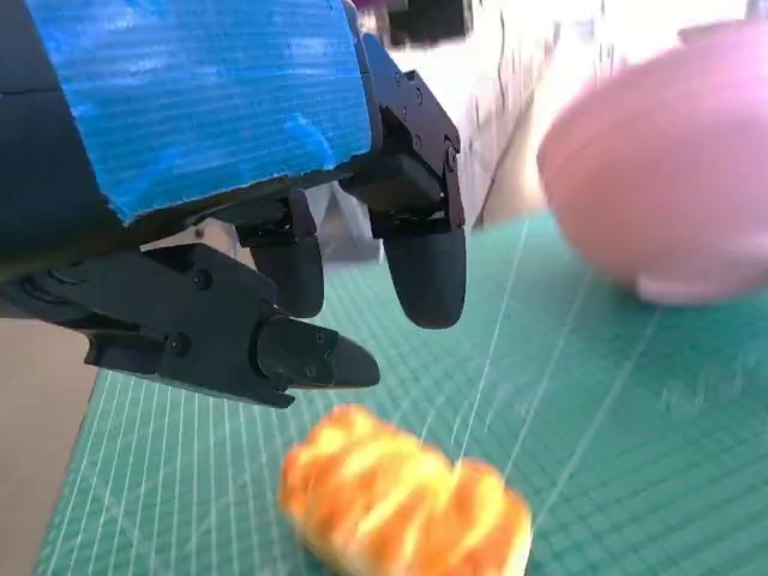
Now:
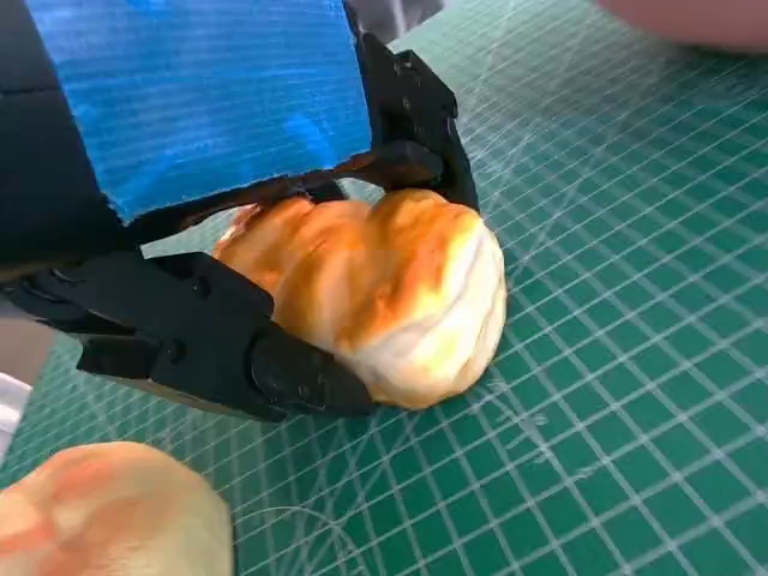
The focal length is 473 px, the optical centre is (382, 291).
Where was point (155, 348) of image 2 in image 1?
on the gripper
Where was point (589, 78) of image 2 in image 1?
[577, 364]
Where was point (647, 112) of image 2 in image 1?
[619, 409]
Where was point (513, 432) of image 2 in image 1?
out of view
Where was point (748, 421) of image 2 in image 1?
out of view
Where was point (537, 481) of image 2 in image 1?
out of view
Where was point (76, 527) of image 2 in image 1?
out of view
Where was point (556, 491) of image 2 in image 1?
out of view
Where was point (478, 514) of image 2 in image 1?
out of view
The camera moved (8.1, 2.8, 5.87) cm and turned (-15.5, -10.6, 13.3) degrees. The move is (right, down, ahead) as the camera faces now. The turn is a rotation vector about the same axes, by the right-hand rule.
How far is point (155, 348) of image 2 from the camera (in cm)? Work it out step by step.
Same point in image 1: it moves with the camera, so can't triangulate
Estimated depth ~ 7.7 cm
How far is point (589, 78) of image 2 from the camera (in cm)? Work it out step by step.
Same point in image 1: (577, 364)
Lens distortion: small
Without the rotation = (577, 364) rotated by (15.5, 10.6, -13.3) degrees = (689, 174)
Parallax in x = 689 - 589 = 100 px
Pixels from centre = 689 - 382 = 307 px
Depth = (focal length * move right - pixels from centre * move ahead) / parallax = (473 * 8.1 - 307 * 5.87) / 100 = (3831.3 - 1802.09) / 100 = 2029.21 / 100 = 20.3 cm
